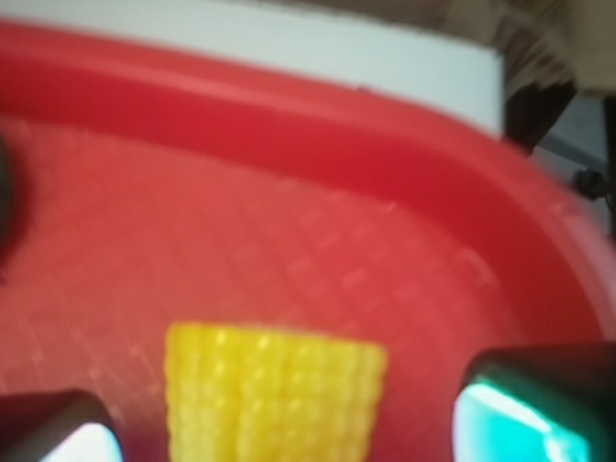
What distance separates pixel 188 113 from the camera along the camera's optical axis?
0.10 metres

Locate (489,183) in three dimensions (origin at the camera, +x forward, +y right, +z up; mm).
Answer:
(94, 37, 10)

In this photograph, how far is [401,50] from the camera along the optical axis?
133 millimetres

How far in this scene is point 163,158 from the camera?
104mm

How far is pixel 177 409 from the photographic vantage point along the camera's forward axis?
5.9cm

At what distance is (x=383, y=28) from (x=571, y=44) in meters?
0.05

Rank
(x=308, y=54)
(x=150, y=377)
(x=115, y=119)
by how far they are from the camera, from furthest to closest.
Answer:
(x=308, y=54), (x=115, y=119), (x=150, y=377)

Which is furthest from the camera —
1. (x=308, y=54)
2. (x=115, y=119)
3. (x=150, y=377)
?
(x=308, y=54)

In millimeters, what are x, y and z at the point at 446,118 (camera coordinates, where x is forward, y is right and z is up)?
(98, 29, 24)

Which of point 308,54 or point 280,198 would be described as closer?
point 280,198

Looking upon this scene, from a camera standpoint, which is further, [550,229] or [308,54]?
[308,54]

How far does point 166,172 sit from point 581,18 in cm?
11.8

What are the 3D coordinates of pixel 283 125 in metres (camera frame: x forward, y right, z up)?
(0.098, -0.005, 0.023)

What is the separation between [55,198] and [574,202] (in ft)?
0.36

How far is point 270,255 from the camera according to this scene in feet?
0.31

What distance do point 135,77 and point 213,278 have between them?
4.6 centimetres

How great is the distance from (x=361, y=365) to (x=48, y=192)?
0.257ft

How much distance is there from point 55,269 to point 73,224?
0.01 meters

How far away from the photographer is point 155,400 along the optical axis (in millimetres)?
80

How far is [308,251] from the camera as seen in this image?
0.10 metres

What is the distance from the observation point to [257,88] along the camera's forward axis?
9.7cm

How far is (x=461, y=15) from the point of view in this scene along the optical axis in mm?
134
